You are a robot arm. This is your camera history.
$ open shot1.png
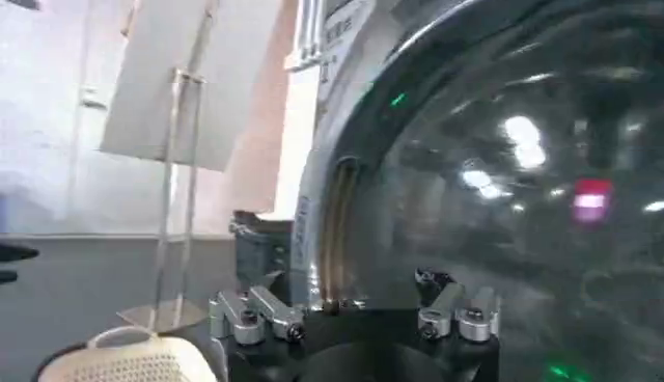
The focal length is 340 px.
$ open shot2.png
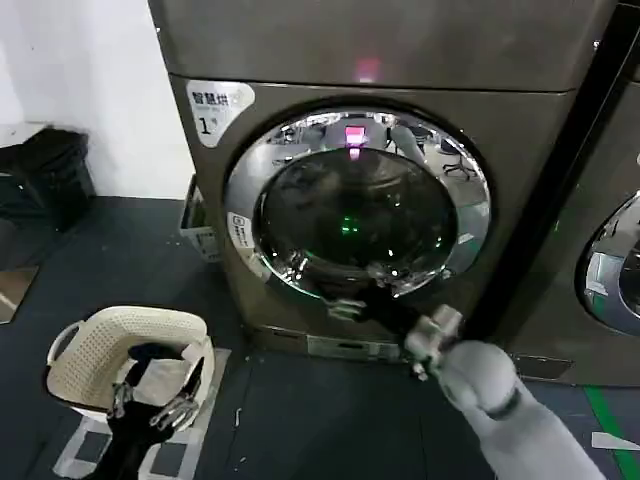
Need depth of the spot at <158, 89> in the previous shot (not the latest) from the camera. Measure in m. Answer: 1.29 m.
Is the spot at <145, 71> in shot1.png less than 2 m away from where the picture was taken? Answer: Yes.
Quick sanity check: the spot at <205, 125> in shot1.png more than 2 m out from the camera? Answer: No.
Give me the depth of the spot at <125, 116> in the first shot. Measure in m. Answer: 1.24 m.
